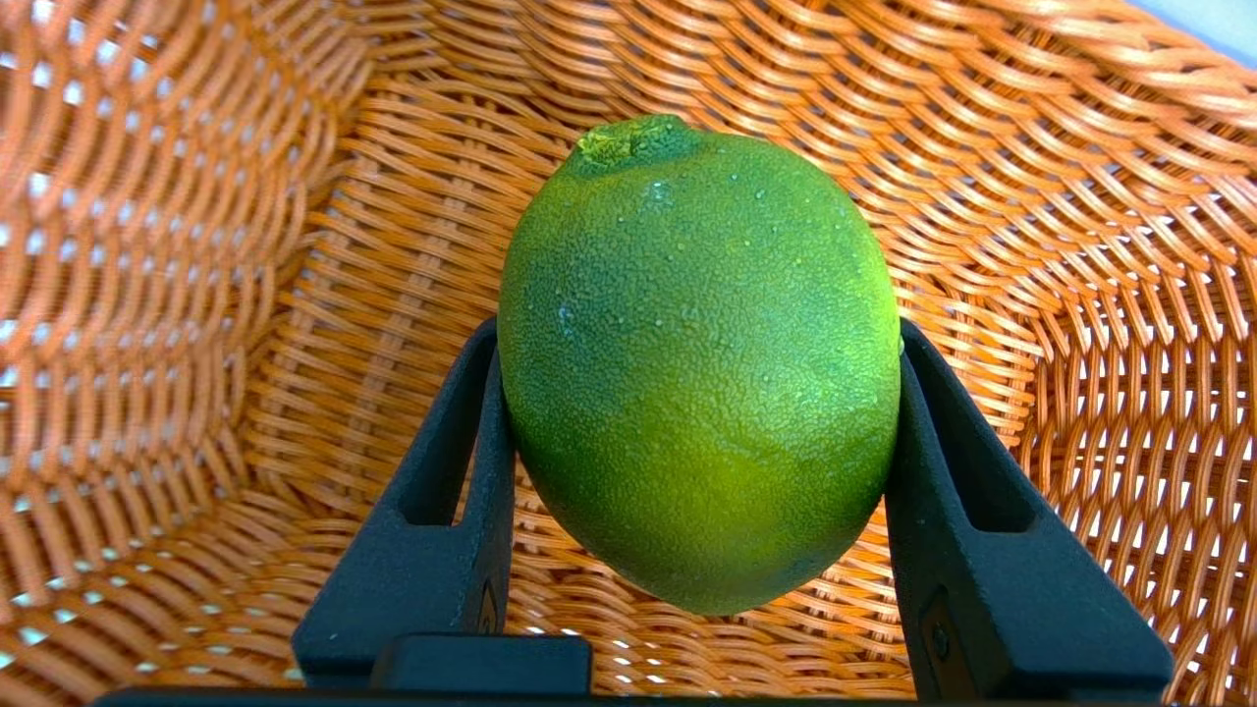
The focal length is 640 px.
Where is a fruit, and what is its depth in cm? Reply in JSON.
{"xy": [700, 317], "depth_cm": 8.4}
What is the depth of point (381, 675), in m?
0.062
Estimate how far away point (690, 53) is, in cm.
15.1
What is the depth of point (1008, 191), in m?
0.164
